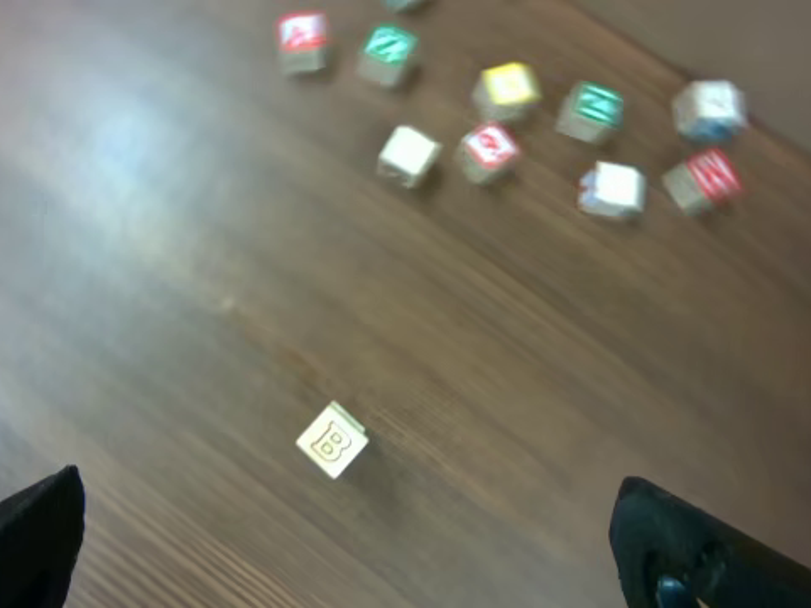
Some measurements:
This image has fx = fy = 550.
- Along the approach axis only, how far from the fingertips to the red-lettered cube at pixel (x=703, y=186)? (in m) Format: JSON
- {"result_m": 0.340}
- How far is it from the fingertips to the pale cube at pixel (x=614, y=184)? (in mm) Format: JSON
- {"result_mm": 388}
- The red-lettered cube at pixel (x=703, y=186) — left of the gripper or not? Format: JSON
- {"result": false}
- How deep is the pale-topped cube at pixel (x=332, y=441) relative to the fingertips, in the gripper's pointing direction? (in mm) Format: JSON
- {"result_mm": 236}
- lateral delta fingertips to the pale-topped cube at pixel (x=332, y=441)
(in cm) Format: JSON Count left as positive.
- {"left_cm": 1.3}
